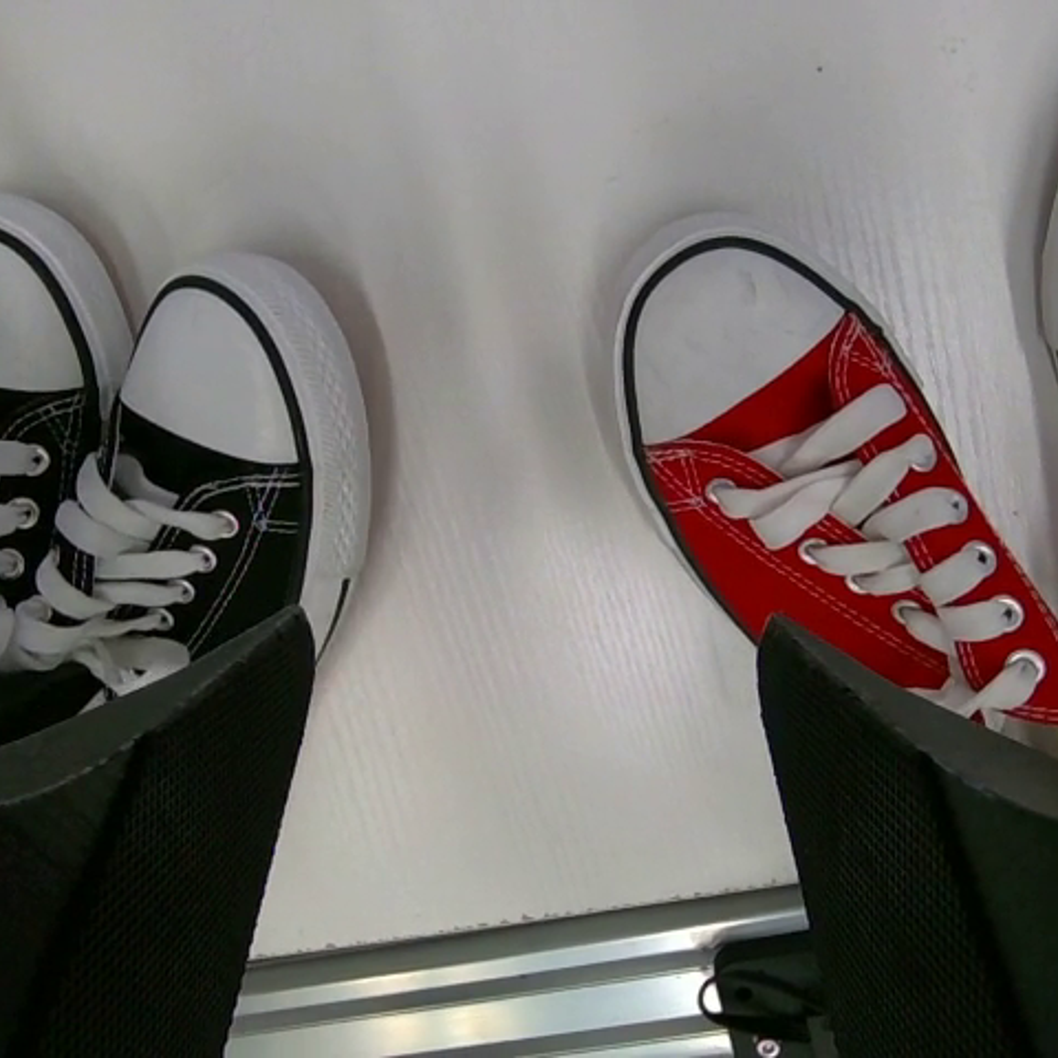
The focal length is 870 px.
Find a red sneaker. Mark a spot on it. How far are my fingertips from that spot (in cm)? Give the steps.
Where the fingertips would meet: at (531, 632), depth ~ 14.9 cm
Red sneaker: at (796, 472), depth ~ 24.4 cm
Ahead = object depth - fingertip depth = 24.4 - 14.9 = 9.5 cm
Right of the fingertips ~ 7.3 cm
Down from the fingertips ~ -3.4 cm
Distance = sqrt(ahead**2 + right**2 + down**2) = sqrt(9.5**2 + 7.3**2 + (-3.4)**2) = 12.5 cm
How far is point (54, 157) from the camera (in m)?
0.292
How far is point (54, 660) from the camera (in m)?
0.266
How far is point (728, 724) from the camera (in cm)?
30.9
